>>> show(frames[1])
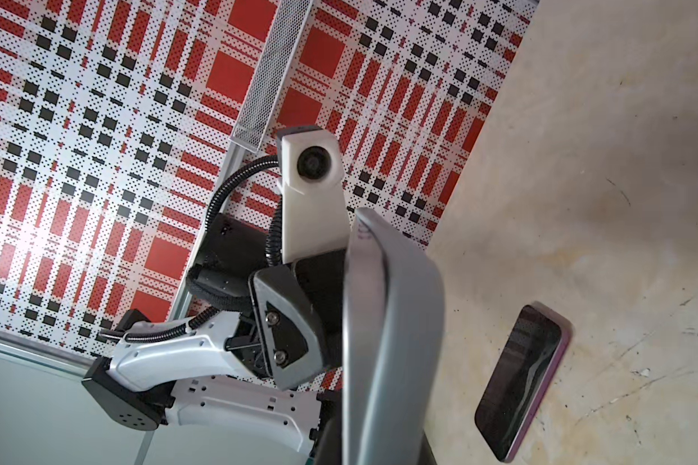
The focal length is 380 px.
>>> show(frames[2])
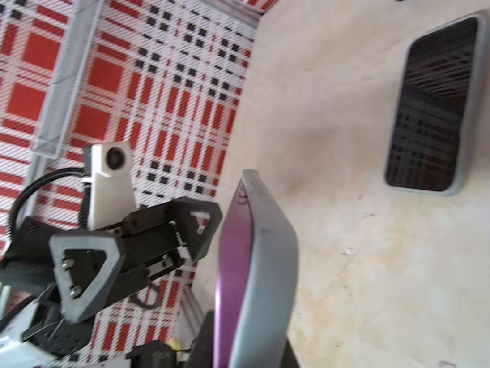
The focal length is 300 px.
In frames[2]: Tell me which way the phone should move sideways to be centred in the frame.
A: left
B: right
A
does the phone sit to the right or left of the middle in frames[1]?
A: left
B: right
B
